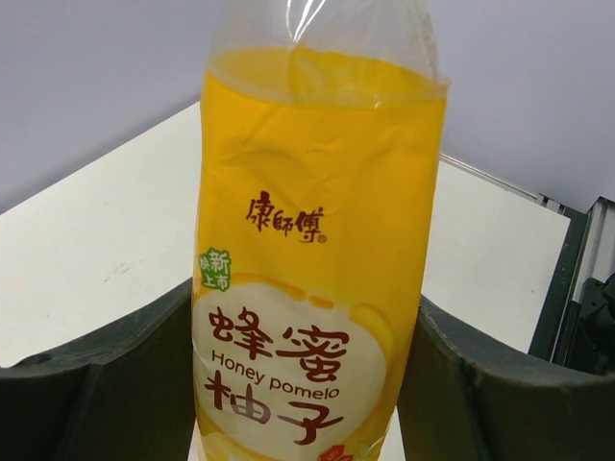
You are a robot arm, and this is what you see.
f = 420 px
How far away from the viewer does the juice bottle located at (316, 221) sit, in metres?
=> 0.077 m
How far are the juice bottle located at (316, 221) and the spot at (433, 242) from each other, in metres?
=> 0.586 m
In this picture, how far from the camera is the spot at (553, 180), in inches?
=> 29.3 in
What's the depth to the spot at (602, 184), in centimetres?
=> 69.9 cm
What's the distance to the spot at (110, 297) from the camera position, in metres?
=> 0.522 m
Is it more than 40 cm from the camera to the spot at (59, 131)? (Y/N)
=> Y
